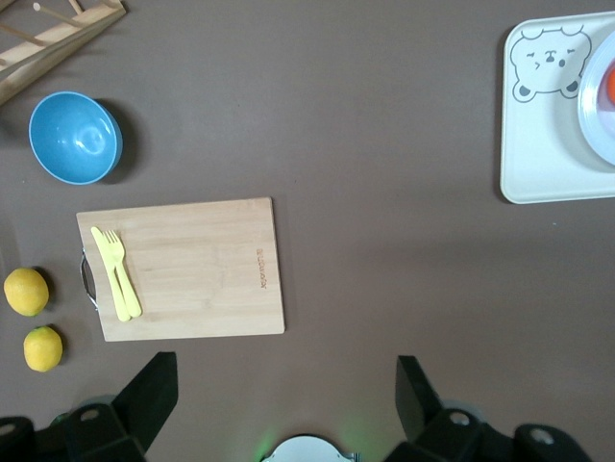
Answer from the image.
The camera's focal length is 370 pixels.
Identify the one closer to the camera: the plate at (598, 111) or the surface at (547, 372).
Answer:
plate at (598, 111)
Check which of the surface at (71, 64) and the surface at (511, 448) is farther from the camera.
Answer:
surface at (71, 64)
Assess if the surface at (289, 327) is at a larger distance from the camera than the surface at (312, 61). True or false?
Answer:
true
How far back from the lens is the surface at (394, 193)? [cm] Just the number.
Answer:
60.3
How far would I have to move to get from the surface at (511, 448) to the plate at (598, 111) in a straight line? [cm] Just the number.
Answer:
64.7
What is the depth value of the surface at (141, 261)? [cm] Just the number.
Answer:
63.4
